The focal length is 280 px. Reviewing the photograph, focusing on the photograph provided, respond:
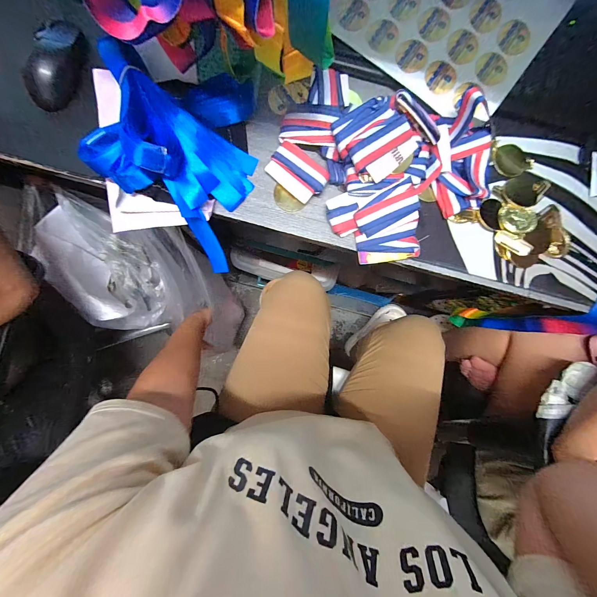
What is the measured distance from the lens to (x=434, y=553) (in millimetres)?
202

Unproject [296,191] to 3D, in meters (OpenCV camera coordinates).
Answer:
(-0.002, -0.137, 0.359)

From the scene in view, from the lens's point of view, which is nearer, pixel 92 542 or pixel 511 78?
pixel 92 542

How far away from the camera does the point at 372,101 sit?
1.089ft

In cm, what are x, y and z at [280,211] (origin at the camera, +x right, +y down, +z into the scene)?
(-2.3, -11.3, 36.6)

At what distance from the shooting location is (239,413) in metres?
0.486

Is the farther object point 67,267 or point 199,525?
point 67,267

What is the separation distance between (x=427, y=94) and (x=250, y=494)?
493mm

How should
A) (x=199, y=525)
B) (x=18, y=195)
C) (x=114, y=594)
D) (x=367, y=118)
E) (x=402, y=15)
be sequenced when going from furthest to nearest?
(x=18, y=195), (x=402, y=15), (x=367, y=118), (x=199, y=525), (x=114, y=594)

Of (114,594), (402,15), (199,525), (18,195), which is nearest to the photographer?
(114,594)

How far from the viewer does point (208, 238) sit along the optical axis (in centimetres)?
37.1

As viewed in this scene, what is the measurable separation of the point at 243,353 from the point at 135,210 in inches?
11.63

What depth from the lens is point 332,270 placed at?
75.7 centimetres

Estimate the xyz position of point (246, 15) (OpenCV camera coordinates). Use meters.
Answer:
(-0.039, -0.212, 0.210)

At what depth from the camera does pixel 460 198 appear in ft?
1.179

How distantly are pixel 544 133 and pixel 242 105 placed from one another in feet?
1.395

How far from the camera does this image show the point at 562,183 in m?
0.385

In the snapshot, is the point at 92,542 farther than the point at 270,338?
No

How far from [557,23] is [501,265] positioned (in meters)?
0.323

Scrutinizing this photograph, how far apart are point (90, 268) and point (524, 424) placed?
869mm

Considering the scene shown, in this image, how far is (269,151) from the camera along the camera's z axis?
0.375 metres

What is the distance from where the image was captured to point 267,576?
0.163 m

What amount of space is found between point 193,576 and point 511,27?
2.113 feet
